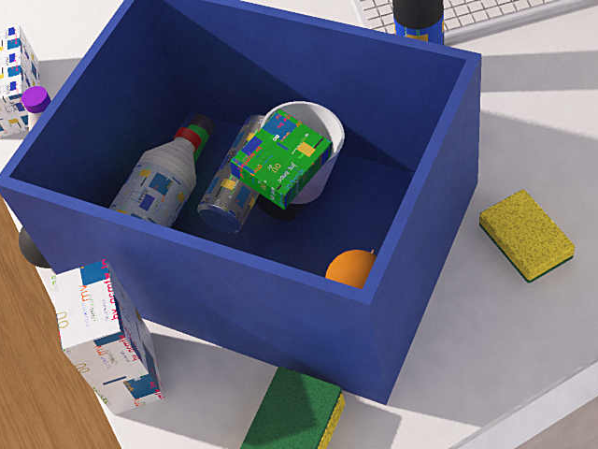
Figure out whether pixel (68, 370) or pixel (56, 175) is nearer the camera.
Pixel (56, 175) is nearer.
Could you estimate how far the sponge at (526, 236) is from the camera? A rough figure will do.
The sponge at (526, 236) sits about 1042 mm away.
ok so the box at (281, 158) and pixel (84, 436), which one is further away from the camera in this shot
I'd go with pixel (84, 436).
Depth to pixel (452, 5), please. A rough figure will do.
It's 1263 mm away.
